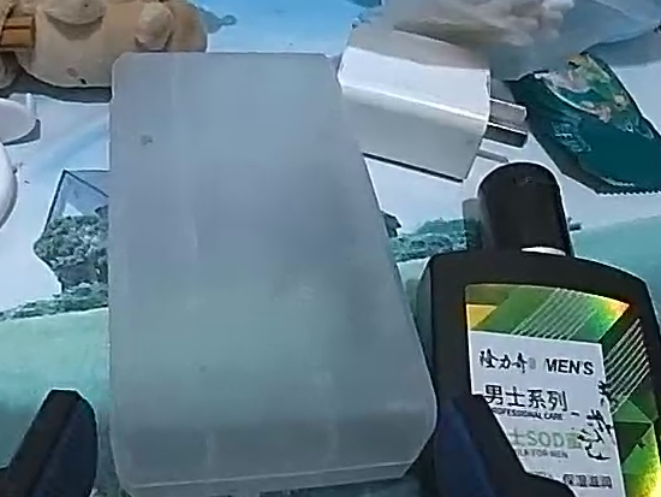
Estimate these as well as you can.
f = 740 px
| tan plush toy pixel | (29, 0) |
| green packet pixel | (600, 120) |
| white charger pixel | (414, 120) |
| frosted case pixel | (245, 253) |
